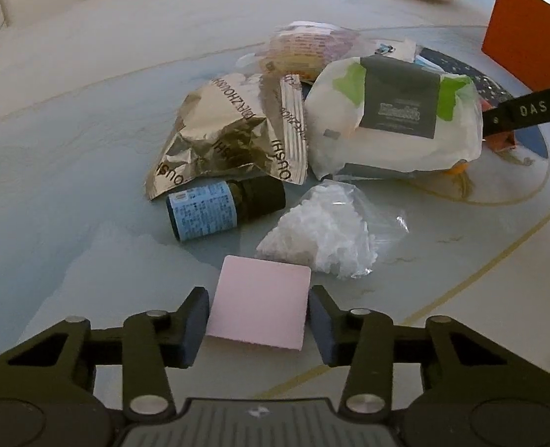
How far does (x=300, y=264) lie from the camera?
0.570 ft

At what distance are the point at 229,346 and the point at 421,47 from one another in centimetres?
38.6

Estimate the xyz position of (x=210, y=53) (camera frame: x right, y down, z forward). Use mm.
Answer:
(-62, -166, 331)

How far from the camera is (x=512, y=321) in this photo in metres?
0.172

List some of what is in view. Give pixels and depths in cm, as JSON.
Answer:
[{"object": "small dark bottle", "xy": [224, 210], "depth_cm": 18.4}, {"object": "tabletop", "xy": [15, 86], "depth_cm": 29.7}, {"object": "crumpled foil wrapper", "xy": [232, 135], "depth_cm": 19.9}]

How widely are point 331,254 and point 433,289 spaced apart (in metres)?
0.064

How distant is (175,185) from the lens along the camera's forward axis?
20.8 centimetres

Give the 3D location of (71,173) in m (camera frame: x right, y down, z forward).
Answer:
(-0.138, -0.033, 0.224)

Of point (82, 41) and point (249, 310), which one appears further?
point (82, 41)

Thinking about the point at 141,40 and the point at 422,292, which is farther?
the point at 141,40

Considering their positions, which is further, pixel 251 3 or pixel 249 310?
pixel 251 3

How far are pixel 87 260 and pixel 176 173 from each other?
0.071 meters

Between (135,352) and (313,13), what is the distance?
1.480 ft

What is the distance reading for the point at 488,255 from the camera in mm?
199

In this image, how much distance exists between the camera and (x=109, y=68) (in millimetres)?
311

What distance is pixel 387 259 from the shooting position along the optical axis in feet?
0.639

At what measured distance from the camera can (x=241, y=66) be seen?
0.314 m

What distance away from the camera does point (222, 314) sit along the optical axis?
5.87 inches
